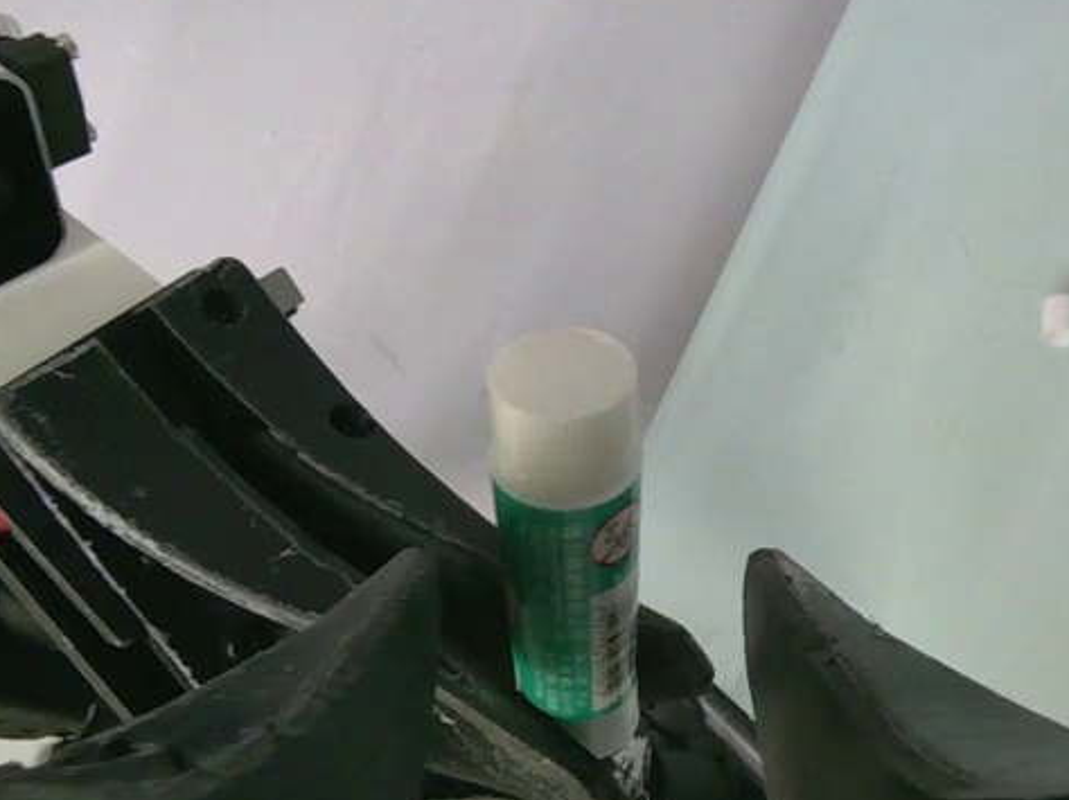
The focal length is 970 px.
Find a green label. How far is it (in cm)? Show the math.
Location: (569, 550)
Endpoints: (510, 603), (636, 601)
Apparent size = √((636 - 510)² + (603 - 601)²) = 126 px
Physical size ≈ 1.8 cm
Distance from the camera = focal length × physical size / apparent size = 970 × 1.8 / 126 = 13.9 cm
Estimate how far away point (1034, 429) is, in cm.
50.4
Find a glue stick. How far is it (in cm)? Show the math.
Location: (562, 377)
Endpoints: (502, 546), (637, 540)
Apparent size = √((637 - 502)² + (546 - 540)²) = 135 px
Physical size ≈ 1.8 cm
Distance from the camera = focal length × physical size / apparent size = 970 × 1.8 / 135 = 12.9 cm
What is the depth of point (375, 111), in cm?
69.0
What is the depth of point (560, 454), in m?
0.118
